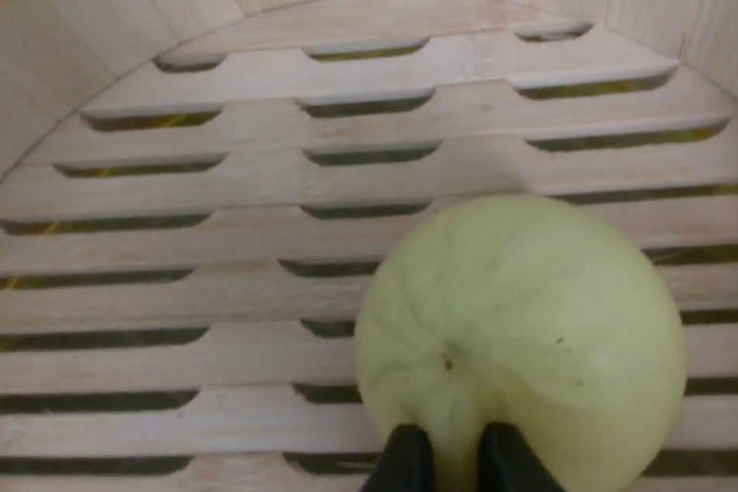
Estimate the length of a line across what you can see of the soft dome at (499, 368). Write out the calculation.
Physical span ≈ 5.3 cm
Opposite edges: (380, 437), (661, 277)
Span in the image = √((661 − 380)² + (437 − 277)²) = 323 px
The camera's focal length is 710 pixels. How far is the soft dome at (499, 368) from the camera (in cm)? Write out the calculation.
Depth = focal length × physical span ÷ span in the image = 710 × 5.3 ÷ 323 = 11.7 cm
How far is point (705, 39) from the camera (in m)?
0.157
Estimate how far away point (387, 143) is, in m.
0.167
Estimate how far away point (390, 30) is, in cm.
18.0
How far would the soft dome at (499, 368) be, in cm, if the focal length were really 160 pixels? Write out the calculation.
Depth = focal length × physical span ÷ span in the image = 160 × 5.3 ÷ 323 = 2.6 cm
